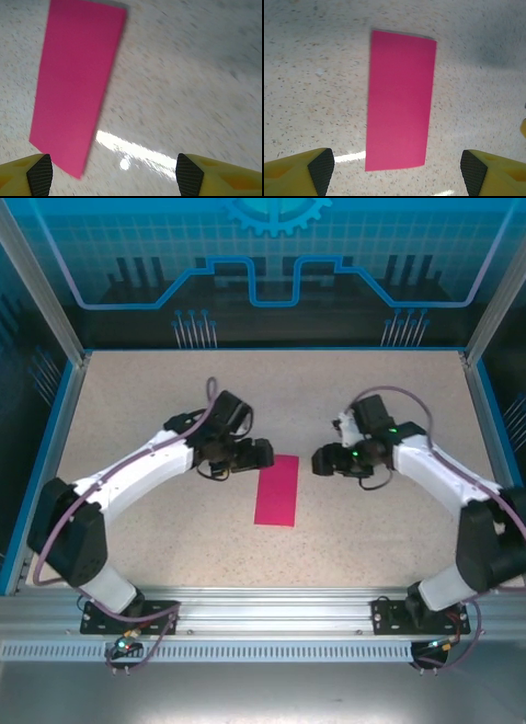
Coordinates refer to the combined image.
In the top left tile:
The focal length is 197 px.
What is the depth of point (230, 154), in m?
0.156
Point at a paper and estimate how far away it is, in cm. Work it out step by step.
Pixel: (78, 79)
Edges: (55, 163), (89, 1)
Span in pixels = sqrt((89 - 55)^2 + (163 - 1)^2) = 166 px
Physical span ≈ 19.6 cm
Distance = focal length * physical span / span in pixels = 197 * 19.6 / 166 = 23.3 cm
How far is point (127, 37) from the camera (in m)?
0.185
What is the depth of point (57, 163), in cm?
24.6
